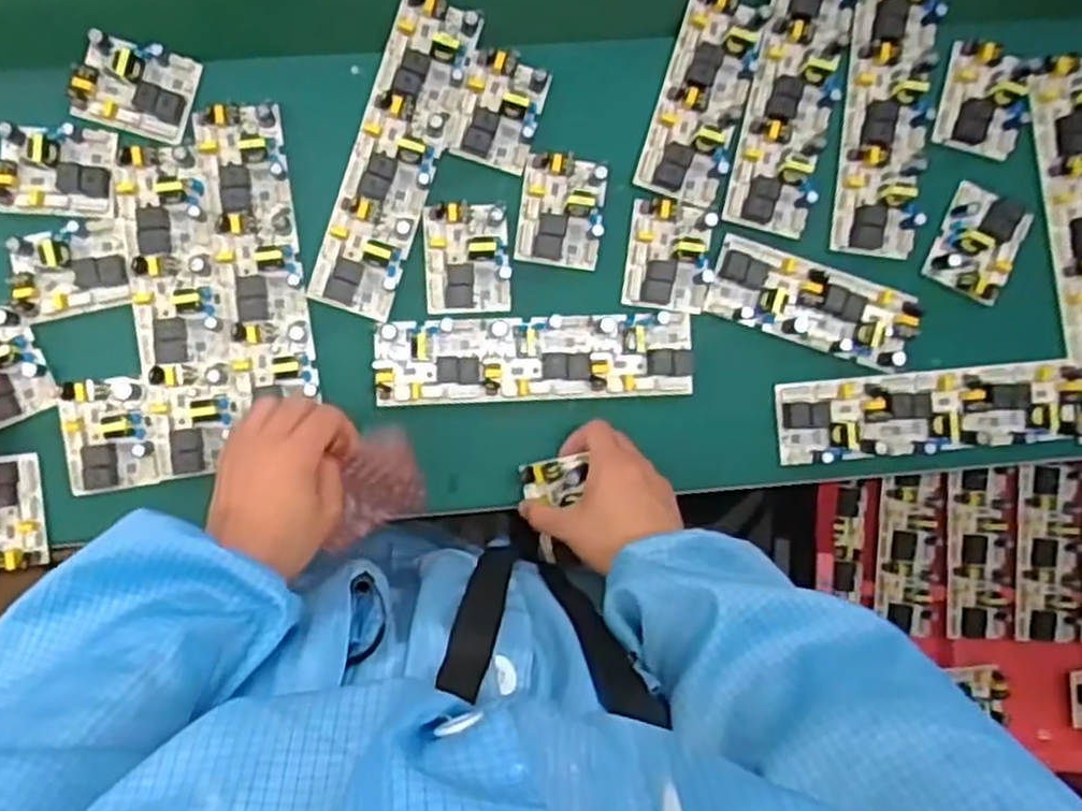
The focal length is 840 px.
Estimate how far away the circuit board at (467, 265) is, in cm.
62.4
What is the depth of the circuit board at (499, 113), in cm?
62.3
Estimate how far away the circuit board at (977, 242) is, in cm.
65.6
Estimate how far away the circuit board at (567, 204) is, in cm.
63.0
